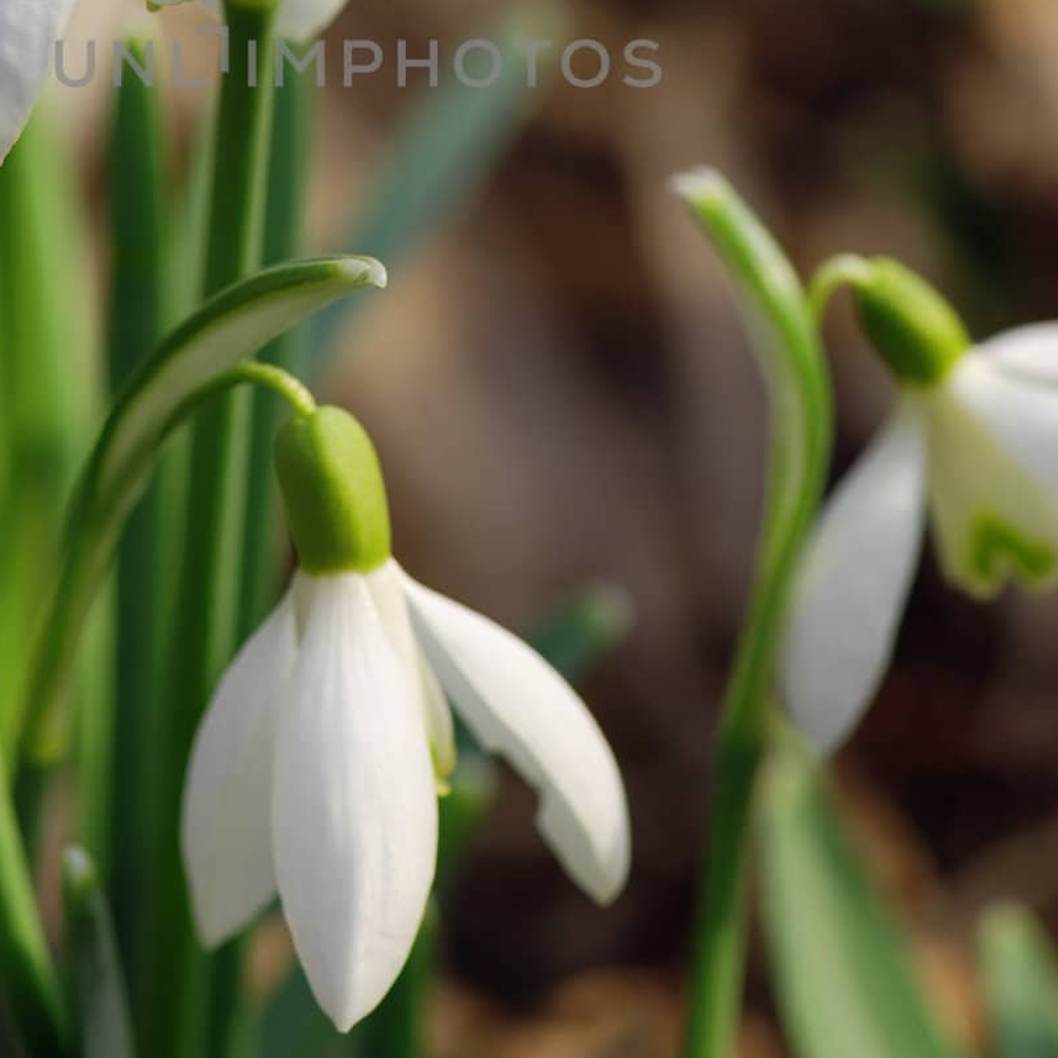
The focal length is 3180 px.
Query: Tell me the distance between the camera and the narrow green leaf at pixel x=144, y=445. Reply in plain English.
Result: Its depth is about 13cm.
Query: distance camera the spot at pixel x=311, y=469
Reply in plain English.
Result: Roughly 13cm.
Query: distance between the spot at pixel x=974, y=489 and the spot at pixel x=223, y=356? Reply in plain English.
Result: Somewhere around 4cm.
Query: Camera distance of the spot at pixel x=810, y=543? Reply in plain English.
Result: Its depth is about 15cm.
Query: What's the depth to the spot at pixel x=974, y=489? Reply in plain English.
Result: Roughly 15cm.
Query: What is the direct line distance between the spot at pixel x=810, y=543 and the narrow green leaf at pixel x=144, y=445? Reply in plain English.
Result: ~3cm
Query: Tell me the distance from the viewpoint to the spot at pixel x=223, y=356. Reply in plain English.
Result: The camera is 13cm from the spot at pixel x=223, y=356.
